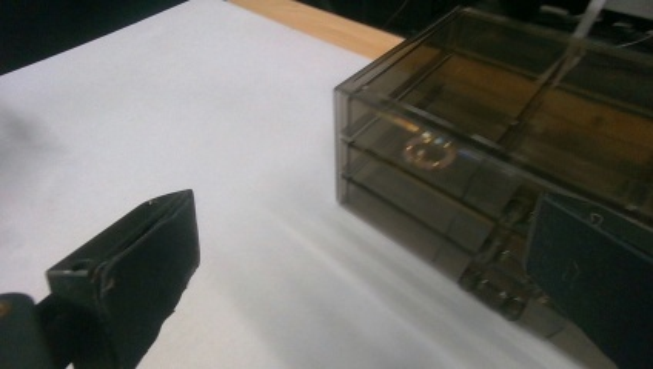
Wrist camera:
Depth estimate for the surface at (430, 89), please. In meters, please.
The camera is 0.254 m from the surface at (430, 89).
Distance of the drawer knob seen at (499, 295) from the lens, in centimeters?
18.8 cm from the camera.
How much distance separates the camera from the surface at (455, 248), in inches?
About 7.5 in from the camera.
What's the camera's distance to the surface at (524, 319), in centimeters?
I'd say 18.6 cm.
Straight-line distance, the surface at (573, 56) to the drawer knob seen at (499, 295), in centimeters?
Best guess: 15.3 cm.
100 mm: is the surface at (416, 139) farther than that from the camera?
yep
